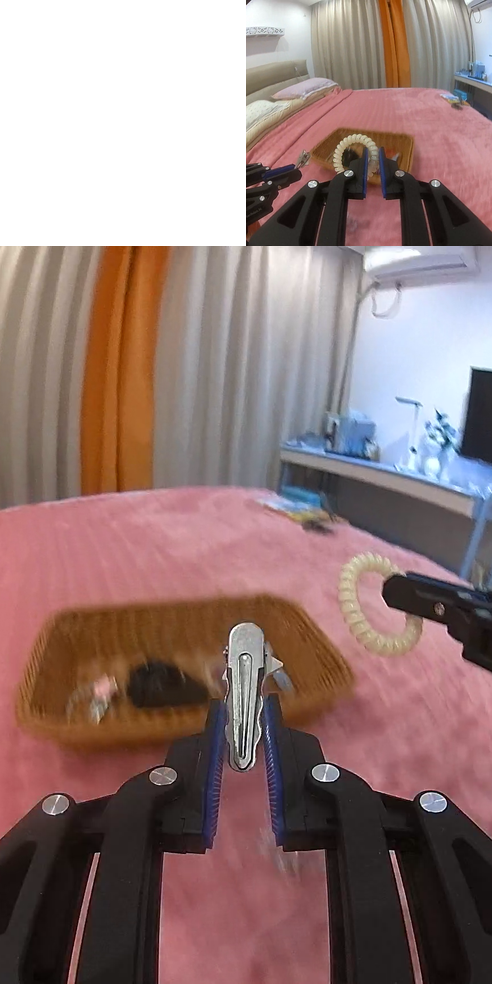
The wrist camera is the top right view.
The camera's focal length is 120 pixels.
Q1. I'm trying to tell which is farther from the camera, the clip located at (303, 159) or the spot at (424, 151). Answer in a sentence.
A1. Of the clip located at (303, 159) and the spot at (424, 151), the more distant from the viewpoint is the spot at (424, 151).

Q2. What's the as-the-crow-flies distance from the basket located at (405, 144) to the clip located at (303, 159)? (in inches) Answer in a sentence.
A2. Between the basket located at (405, 144) and the clip located at (303, 159), the distance is 11.4 inches.

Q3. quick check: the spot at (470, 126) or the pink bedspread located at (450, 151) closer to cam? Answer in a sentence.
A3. Looking at the spot at (470, 126) and the pink bedspread located at (450, 151), what sits nearer the lens is the pink bedspread located at (450, 151).

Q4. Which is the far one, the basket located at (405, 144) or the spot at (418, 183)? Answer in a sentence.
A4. Looking at the basket located at (405, 144) and the spot at (418, 183), the one further back is the basket located at (405, 144).

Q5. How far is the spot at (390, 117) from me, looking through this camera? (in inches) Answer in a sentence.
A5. Along the camera's viewing axis, the spot at (390, 117) is 24.0 inches out.

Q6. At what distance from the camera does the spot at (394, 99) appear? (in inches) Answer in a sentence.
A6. The spot at (394, 99) lies at roughly 36.0 inches from the camera.

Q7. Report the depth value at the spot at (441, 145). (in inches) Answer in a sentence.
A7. The scene depth at the spot at (441, 145) is 14.0 inches.

